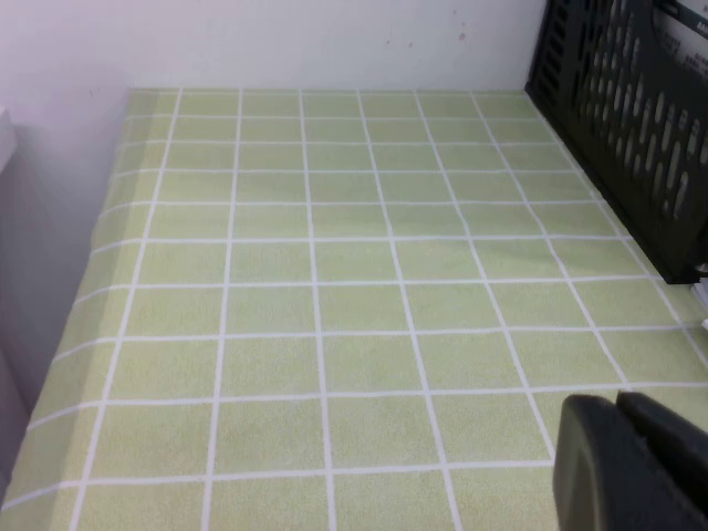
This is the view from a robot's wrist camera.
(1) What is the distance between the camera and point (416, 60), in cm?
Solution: 57.6 cm
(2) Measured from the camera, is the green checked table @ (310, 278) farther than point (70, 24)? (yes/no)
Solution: No
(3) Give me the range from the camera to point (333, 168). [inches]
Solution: 18.8 in
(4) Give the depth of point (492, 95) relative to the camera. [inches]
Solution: 23.2 in
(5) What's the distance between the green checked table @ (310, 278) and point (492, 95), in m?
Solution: 0.300 m
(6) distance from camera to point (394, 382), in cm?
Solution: 32.3 cm
